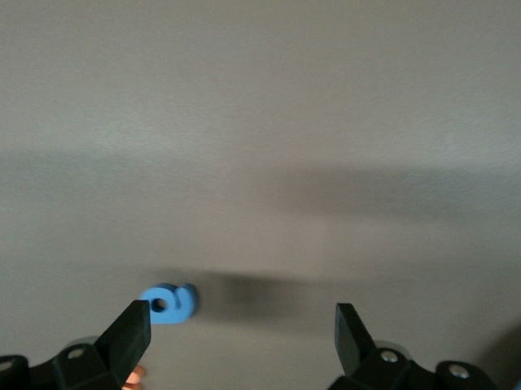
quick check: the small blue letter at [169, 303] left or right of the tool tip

Left

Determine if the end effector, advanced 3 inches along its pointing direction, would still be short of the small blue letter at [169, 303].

No

